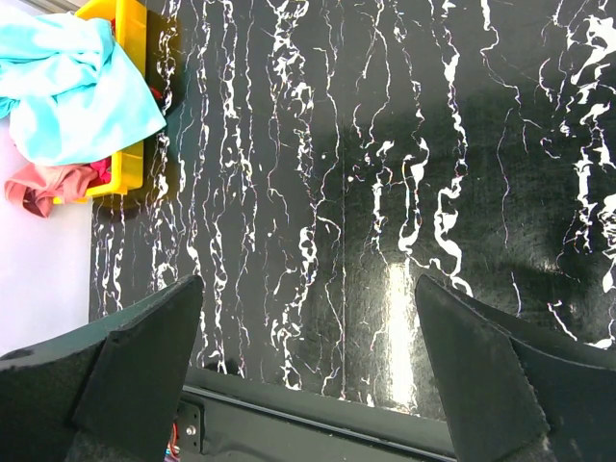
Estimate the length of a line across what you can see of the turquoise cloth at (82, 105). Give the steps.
Real span ≈ 24.5 cm
Opposite edges: (82, 19), (82, 163)
Span in pixels = 163 - 19 = 144 px
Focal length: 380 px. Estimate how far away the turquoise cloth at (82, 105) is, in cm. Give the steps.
Distance = focal length × real span / span in pixels = 380 × 24.5 / 144 = 64.7 cm
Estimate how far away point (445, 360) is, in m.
0.120
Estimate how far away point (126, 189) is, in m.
0.652
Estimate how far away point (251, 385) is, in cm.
51.1
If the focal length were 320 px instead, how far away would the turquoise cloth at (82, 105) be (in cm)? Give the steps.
Distance = focal length × real span / span in pixels = 320 × 24.5 / 144 = 54.4 cm
